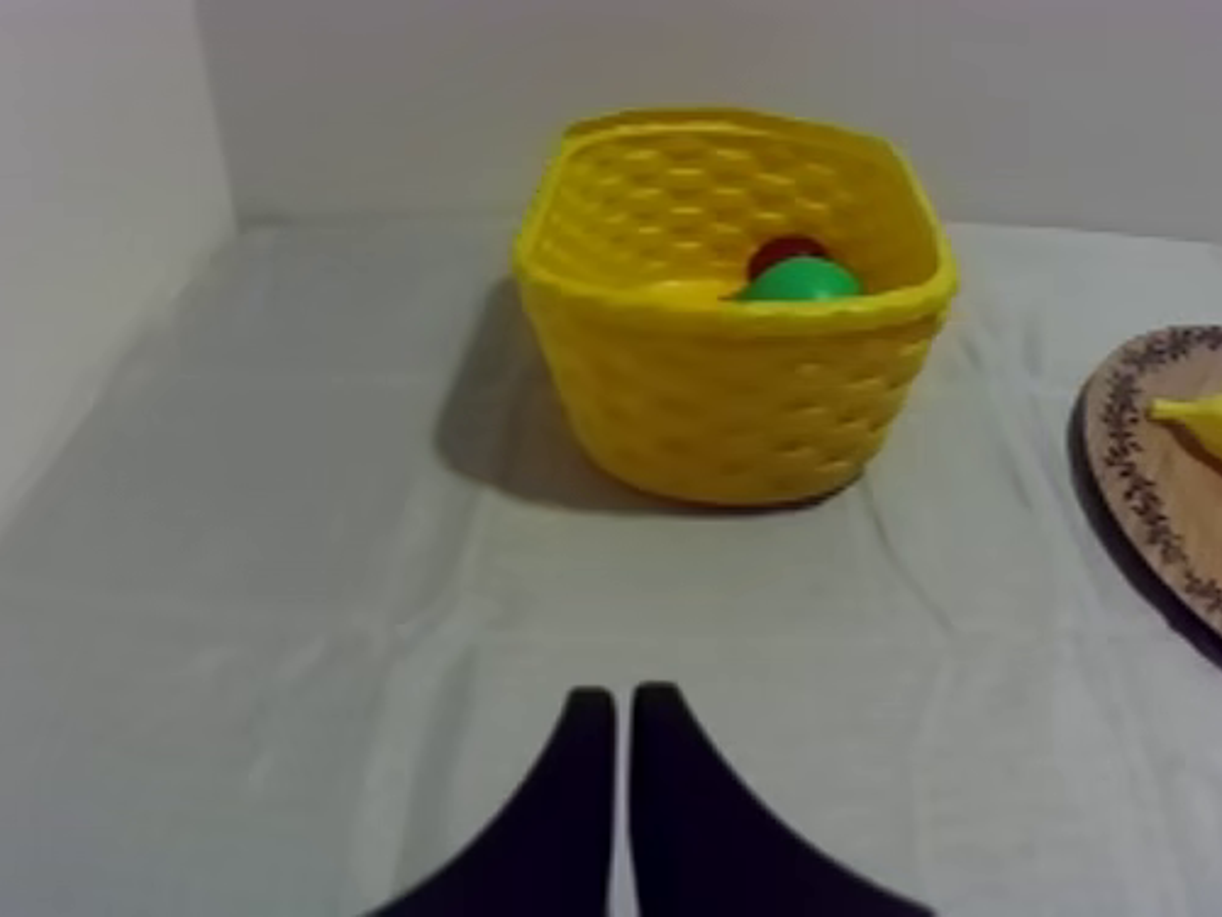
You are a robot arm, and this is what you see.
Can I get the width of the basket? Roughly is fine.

0.17 m, roughly.

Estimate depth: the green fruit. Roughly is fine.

It's roughly 0.48 m from the lens.

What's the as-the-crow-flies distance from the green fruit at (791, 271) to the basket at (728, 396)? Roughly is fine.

roughly 0.13 m

